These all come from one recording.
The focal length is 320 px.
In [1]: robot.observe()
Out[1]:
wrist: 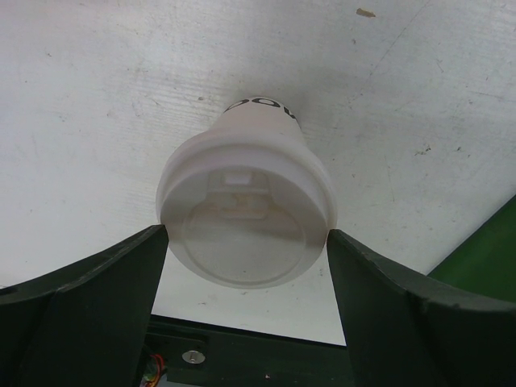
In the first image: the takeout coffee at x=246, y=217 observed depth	14.5 centimetres
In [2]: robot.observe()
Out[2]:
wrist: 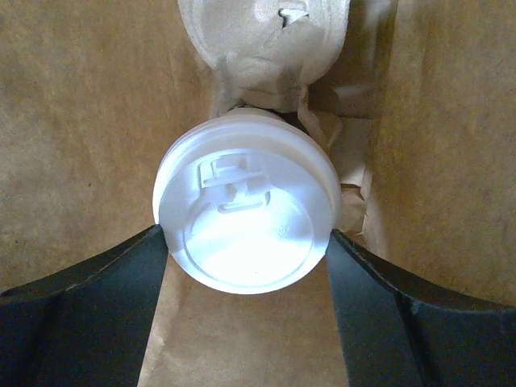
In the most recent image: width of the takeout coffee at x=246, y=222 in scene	7.8 centimetres
